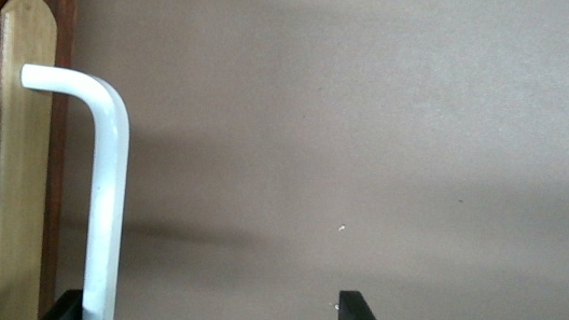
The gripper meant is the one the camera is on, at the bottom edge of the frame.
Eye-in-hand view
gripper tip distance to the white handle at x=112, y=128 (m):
0.085
